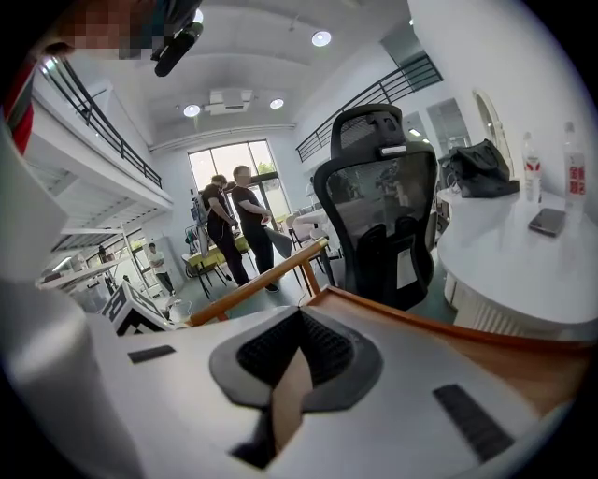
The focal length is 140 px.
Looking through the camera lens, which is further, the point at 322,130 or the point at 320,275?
the point at 322,130

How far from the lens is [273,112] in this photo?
430.4 centimetres

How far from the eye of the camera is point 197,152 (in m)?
3.583

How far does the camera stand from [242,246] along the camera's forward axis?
2.447 m

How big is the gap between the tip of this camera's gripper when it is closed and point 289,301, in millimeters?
1558

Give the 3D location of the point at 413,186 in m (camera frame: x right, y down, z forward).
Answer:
(0.375, -0.176, 0.383)

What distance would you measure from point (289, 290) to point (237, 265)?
82.0 centimetres

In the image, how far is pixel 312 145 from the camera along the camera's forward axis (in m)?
4.691

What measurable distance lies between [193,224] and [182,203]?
0.731 meters

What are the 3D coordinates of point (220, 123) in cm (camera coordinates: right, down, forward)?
(-260.3, -376.0, 342.1)

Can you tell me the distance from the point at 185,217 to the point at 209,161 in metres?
2.017

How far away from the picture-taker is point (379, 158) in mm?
330

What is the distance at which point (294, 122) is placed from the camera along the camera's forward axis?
188.88 inches

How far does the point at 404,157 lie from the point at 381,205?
0.545ft

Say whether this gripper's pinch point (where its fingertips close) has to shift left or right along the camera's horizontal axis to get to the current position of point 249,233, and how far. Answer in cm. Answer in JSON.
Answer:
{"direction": "left", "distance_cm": 64.1}

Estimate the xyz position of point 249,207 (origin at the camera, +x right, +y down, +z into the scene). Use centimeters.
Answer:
(-61.9, -38.4, 161.7)

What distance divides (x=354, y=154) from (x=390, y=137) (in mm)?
125

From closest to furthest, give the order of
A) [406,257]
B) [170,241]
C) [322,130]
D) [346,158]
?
[346,158]
[406,257]
[170,241]
[322,130]

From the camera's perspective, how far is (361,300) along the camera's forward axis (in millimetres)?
273

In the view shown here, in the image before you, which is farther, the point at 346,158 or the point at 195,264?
the point at 195,264

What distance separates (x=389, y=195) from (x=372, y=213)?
0.080 m

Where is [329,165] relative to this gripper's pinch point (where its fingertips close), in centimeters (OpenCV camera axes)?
(8.2, -25.3, 24.5)

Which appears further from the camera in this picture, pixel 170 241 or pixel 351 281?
pixel 170 241

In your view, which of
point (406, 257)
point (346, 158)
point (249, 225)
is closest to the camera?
point (346, 158)

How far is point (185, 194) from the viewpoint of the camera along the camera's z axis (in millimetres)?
3501

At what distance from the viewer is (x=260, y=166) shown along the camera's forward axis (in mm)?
4955

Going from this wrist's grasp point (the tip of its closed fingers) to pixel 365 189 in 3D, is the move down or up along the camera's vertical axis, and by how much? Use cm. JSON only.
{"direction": "up", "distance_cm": 20.2}
